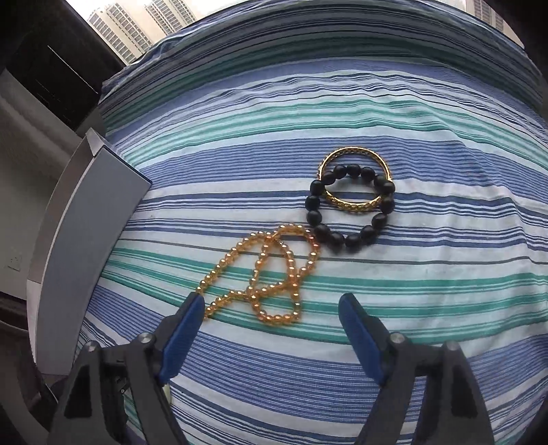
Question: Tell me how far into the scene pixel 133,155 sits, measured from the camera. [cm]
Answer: Approximately 32.5 cm.

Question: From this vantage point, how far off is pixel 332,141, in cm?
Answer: Approximately 18.5 cm.

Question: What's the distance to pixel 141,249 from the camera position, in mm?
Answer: Approximately 222 mm.

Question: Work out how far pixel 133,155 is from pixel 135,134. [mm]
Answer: Approximately 97 mm.

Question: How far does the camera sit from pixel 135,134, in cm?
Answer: Approximately 36.8 cm.

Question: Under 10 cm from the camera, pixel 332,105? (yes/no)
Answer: No.

